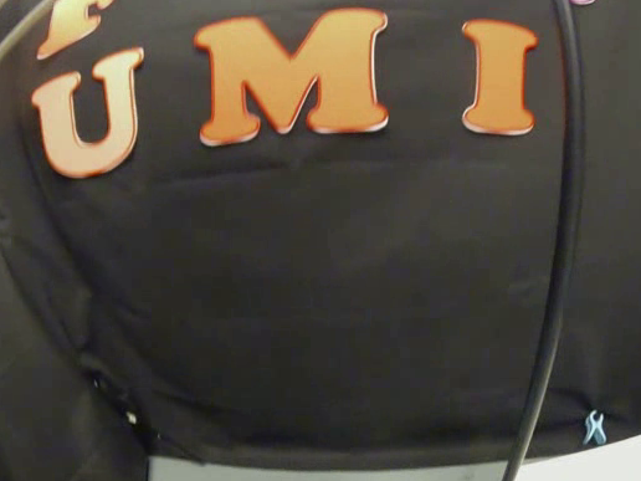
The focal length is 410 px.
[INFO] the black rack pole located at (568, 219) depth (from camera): 0.253 meters
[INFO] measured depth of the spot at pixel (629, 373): 0.914 meters
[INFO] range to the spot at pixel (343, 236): 0.834 meters
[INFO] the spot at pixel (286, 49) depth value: 0.720 meters
